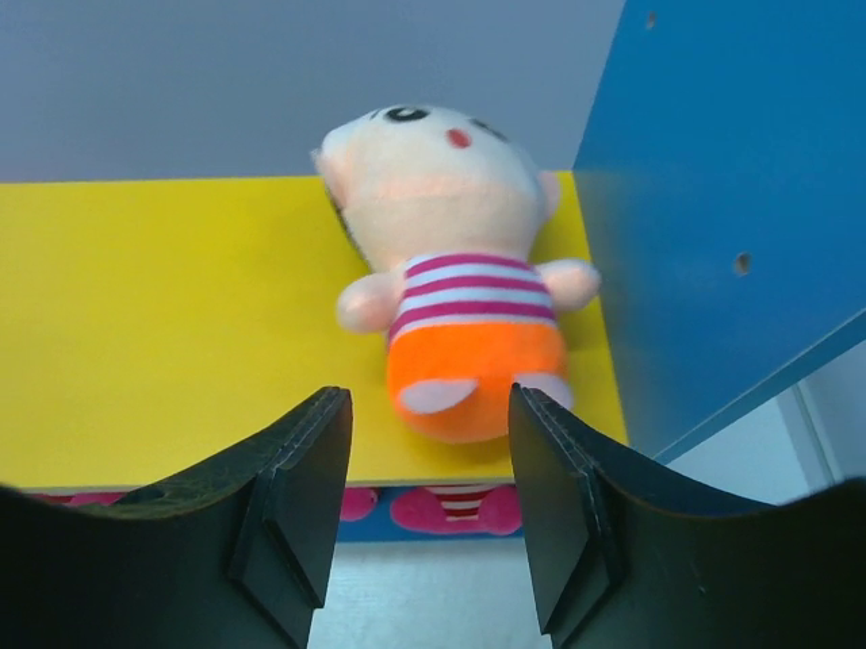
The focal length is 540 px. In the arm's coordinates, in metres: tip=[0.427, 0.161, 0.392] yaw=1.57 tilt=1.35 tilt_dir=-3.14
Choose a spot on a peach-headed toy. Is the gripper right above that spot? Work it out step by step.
Peach-headed toy: pixel (443, 203)
Where the gripper would land: (429, 480)
Gap right in the image ≈ 0.007 m
Gap up in the image ≈ 0.105 m
Image right, in the arm's axes = (cos(yaw), sin(yaw)) = (cos(1.57), sin(1.57)) = (0.001, 1.000)
Image up, in the arm's axes = (-sin(yaw), cos(yaw)) = (-1.000, 0.001)
Move = gap right · image right + gap up · image up = 0.007 · (0.001, 1.000) + 0.105 · (-1.000, 0.001) = (-0.105, 0.007) m
Target = tip + move = (0.427, 0.161) + (-0.105, 0.007) = (0.322, 0.168) m
Distance to move = √((-0.105)² + 0.007²) = 0.105 m
Lined up (within 0.02 m)? 0.105 ≥ 0.02, so no
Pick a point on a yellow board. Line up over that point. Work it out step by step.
Yellow board: pixel (167, 304)
Where the gripper would land: (429, 480)
Gap right in the image ≈ -0.153 m
Gap up in the image ≈ 0.099 m
Image right, in the arm's axes = (cos(yaw), sin(yaw)) = (cos(1.57), sin(1.57)) = (0.001, 1.000)
Image up, in the arm's axes = (-sin(yaw), cos(yaw)) = (-1.000, 0.001)
Move = gap right · image right + gap up · image up = -0.153 · (0.001, 1.000) + 0.099 · (-1.000, 0.001) = (-0.099, -0.153) m
Target = tip + move = (0.427, 0.161) + (-0.099, -0.153) = (0.328, 0.008) m
Distance to move = √((-0.099)² + (-0.153)²) = 0.182 m
Lined up already (within 0.02 m)? 0.182 ≥ 0.02, so no
